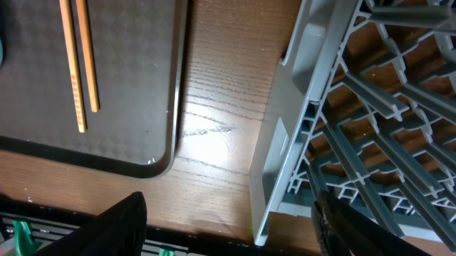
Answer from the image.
How far ahead of your fingertips is the grey dishwasher rack @ [356, 107], counting only the way the gripper faces? Answer in cm.
Answer: 14.7
Right or left: which way to slide the gripper toward the grey dishwasher rack @ [356, 107]?
Answer: right
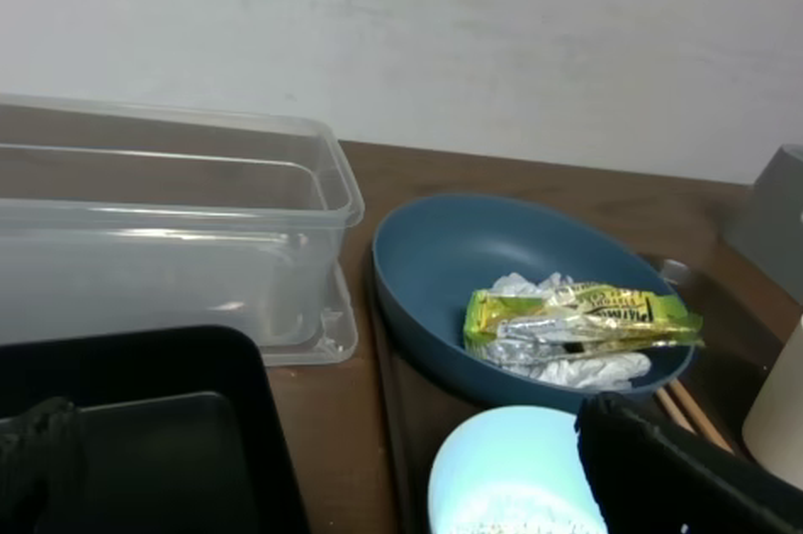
How far ahead of your fingertips is the blue bowl @ [442, 272], counting only the way the gripper faces? Answer in cm.
Answer: 28.5
Right or left: which way to slide the gripper toward the blue bowl @ [442, 272]?
Answer: right
